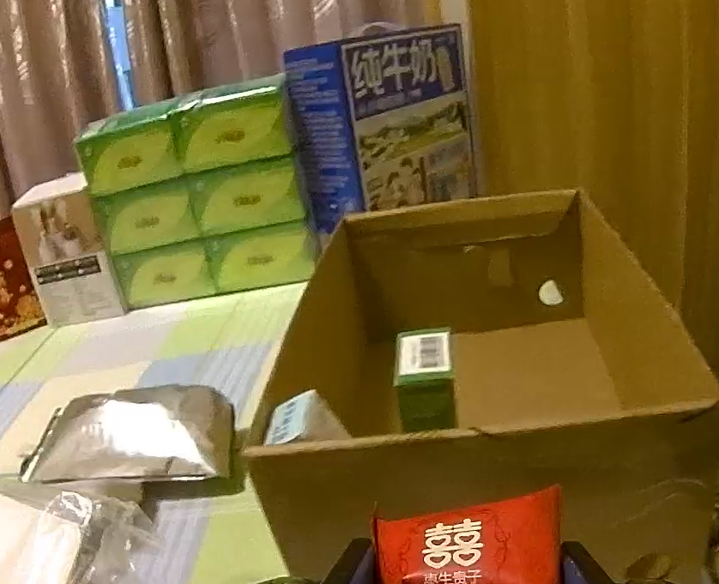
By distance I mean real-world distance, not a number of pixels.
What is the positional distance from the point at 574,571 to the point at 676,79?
2.748 ft

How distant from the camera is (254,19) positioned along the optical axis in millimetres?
1492

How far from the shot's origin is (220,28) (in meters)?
1.51

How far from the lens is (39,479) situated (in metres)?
0.45

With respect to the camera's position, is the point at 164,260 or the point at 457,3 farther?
the point at 457,3

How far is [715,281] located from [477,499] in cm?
81.1

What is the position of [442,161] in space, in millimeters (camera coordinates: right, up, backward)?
(98, 162, -779)

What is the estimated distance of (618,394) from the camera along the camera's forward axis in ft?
1.46

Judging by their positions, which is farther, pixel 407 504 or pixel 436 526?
pixel 407 504

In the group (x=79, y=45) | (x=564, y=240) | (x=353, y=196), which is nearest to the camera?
(x=564, y=240)

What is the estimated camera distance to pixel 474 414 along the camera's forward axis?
1.525 ft

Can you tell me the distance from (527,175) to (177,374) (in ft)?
1.67

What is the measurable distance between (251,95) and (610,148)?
0.47m

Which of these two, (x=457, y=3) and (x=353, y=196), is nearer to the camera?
(x=353, y=196)

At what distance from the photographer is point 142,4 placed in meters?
1.44

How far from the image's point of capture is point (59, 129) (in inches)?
62.46

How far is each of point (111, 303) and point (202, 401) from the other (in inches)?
14.76

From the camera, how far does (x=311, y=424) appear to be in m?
0.28

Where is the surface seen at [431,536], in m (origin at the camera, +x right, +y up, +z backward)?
(0.014, -0.049, -0.121)

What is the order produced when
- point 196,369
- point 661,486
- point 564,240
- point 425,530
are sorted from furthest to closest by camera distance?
1. point 196,369
2. point 564,240
3. point 661,486
4. point 425,530

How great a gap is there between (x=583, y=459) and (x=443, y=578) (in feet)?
0.49

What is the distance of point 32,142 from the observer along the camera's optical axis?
5.191 feet

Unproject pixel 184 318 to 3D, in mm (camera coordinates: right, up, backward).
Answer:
(-204, -26, -735)
